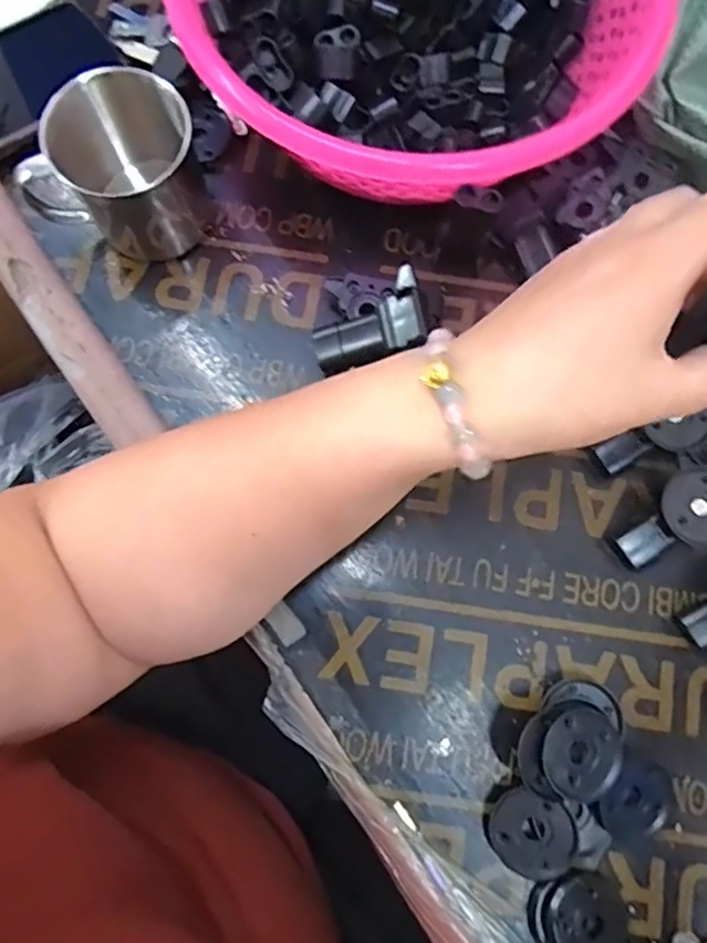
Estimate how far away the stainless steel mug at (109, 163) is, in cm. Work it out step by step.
Endpoints: (127, 66), (127, 256)
Actual span ≈ 10.8 cm
Span in pixels = 256 - 66 = 190 px
Focal length ≈ 630 px
Depth = focal length * actual span / span in pixels = 630 * 10.8 / 190 = 35.8 cm
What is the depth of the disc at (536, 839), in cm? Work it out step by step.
Endpoints: (530, 790), (530, 880)
Actual span ≈ 4.6 cm
Span in pixels = 880 - 790 = 90 px
Depth = focal length * actual span / span in pixels = 630 * 4.6 / 90 = 32.2 cm
